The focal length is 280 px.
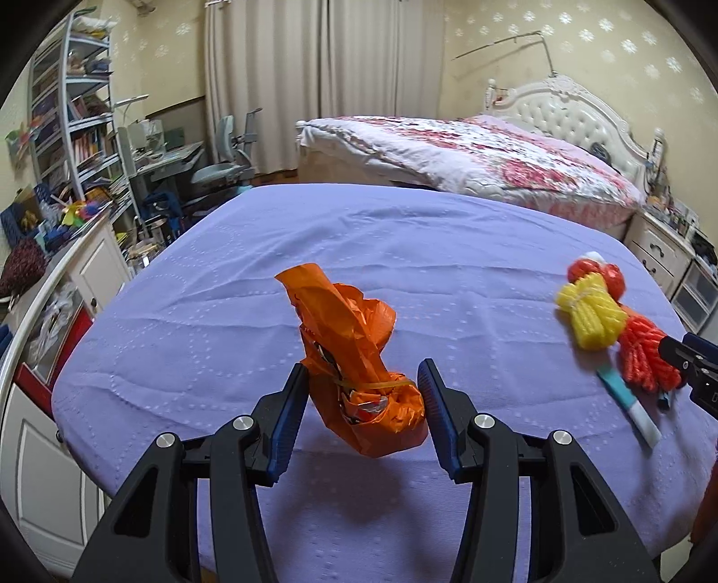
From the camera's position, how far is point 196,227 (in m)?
0.358

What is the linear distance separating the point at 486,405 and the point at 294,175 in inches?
112.09

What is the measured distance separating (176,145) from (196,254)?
101.11 inches

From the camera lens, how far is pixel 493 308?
225 mm

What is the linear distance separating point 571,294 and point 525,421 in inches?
5.03

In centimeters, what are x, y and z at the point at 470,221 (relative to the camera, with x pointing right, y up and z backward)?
(15.2, 11.3, -35.7)

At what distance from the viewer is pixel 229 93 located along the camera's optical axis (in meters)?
1.744

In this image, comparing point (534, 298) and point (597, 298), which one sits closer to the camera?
point (597, 298)

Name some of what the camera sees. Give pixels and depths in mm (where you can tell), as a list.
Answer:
- rubber band (383, 385)
- table (314, 251): 288 mm

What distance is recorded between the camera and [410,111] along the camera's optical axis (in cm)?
251.3

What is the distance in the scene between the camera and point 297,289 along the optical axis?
0.306ft

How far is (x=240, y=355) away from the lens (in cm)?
18.8

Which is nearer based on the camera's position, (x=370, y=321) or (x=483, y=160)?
(x=370, y=321)

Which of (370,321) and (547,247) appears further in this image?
(547,247)

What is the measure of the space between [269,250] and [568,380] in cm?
31.2

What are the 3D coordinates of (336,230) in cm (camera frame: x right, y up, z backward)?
(-3.1, 8.5, -31.9)

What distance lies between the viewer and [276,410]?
0.262 feet

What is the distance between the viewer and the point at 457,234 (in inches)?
12.84
